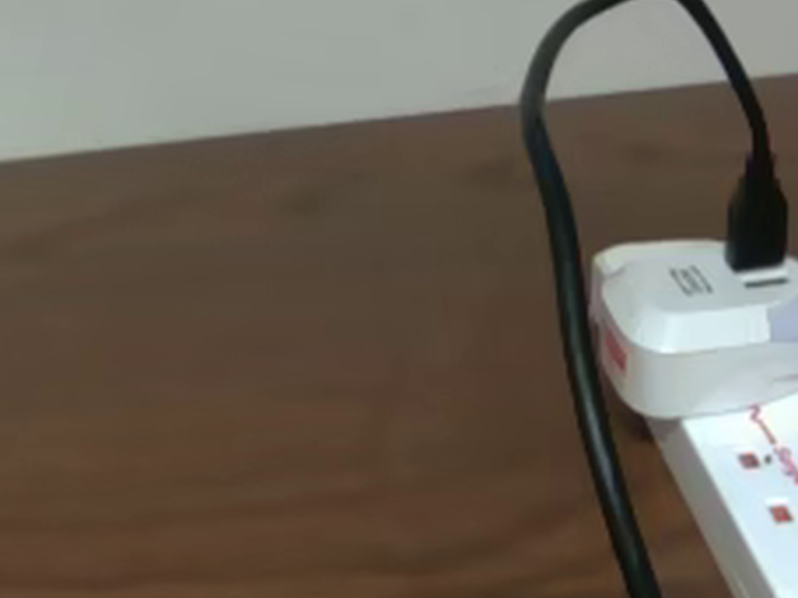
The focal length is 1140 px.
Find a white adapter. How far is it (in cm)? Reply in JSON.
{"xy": [719, 337], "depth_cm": 32.8}
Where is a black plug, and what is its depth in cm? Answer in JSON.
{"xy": [757, 201], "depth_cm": 33.1}
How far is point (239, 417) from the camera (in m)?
0.404
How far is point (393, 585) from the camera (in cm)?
32.8
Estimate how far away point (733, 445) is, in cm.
32.4
